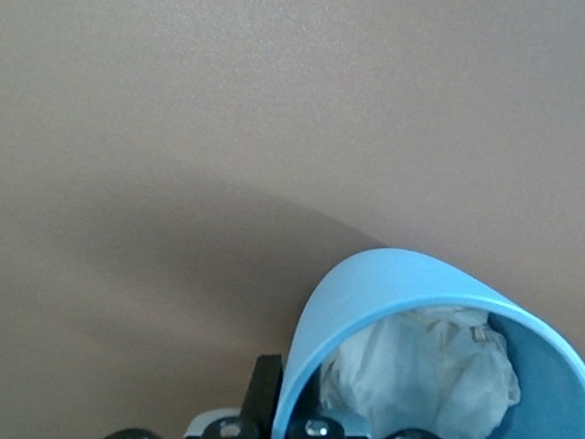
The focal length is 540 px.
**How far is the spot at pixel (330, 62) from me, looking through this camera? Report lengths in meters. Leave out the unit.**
0.213

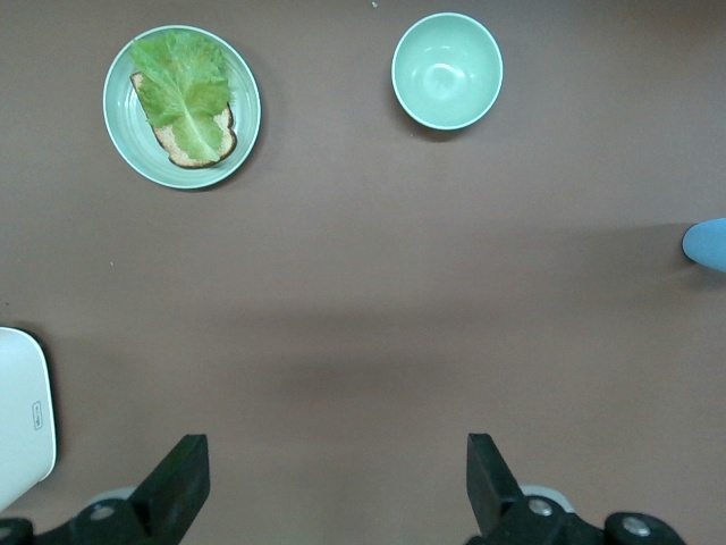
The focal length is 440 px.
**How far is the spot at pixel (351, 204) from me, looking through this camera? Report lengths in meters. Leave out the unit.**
0.600

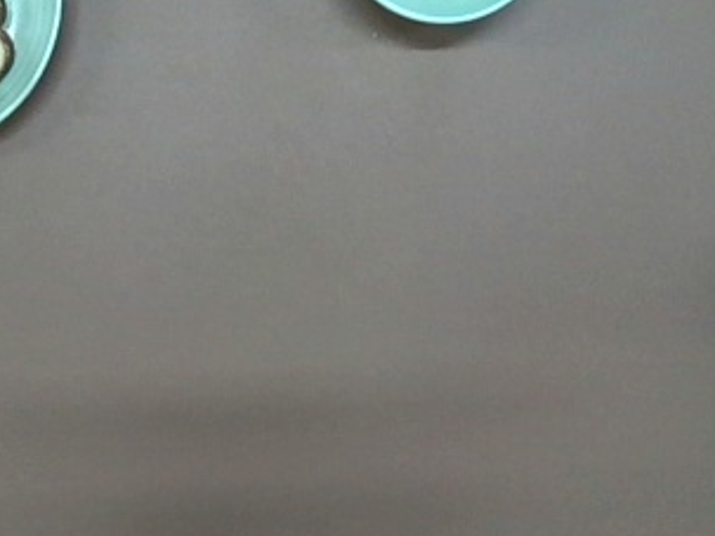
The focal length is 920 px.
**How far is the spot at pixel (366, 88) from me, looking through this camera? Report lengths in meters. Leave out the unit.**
0.606

